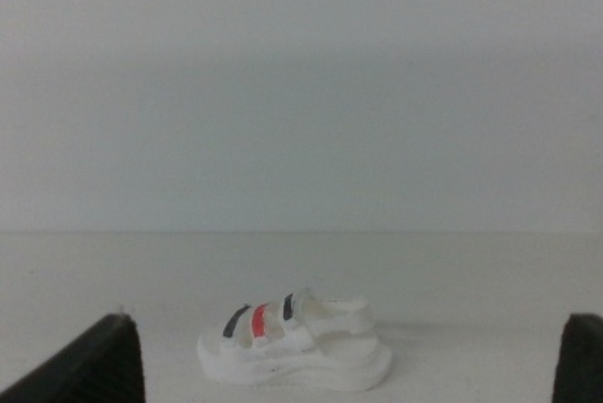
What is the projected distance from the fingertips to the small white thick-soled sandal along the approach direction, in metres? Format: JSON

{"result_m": 0.270}

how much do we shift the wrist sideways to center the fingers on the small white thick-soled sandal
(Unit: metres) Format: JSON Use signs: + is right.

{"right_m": -0.017}

